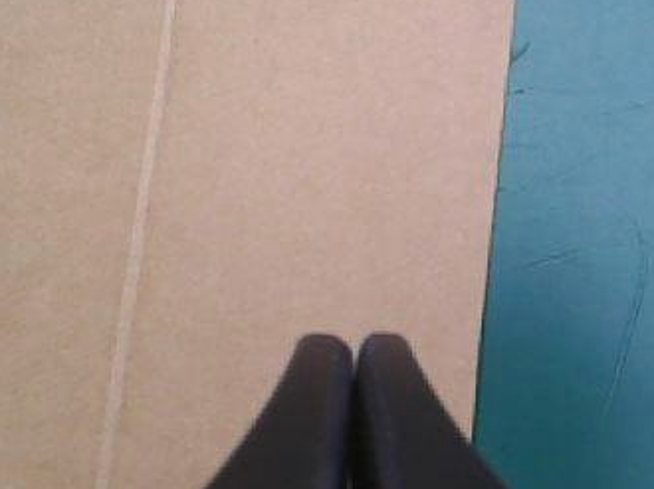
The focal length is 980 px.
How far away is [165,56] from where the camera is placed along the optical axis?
0.929ft

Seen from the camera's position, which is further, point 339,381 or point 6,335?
point 6,335

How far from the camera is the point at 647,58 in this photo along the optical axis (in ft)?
0.848

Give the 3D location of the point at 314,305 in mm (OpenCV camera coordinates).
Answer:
(-4, 17, 271)

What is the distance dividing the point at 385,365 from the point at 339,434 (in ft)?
0.050

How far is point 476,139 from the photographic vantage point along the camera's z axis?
0.265 meters

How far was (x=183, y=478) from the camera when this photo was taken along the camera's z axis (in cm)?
27.6

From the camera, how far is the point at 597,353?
0.258 meters

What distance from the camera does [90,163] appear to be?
28.6 centimetres

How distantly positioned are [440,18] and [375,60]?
0.85 inches

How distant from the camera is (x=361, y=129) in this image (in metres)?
0.271

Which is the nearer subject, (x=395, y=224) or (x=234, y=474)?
(x=234, y=474)

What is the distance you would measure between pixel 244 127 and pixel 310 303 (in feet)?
0.175

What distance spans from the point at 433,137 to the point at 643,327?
2.90 inches

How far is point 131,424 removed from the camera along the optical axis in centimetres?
27.9

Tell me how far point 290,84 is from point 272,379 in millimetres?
82

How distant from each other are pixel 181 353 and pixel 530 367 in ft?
0.313

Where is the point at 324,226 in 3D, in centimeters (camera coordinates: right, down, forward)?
(-0.1, -0.5, 27.2)

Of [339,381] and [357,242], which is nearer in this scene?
[339,381]

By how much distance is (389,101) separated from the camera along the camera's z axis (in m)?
0.270

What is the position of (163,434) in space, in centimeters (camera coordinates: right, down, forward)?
(-4.5, 5.2, 27.7)
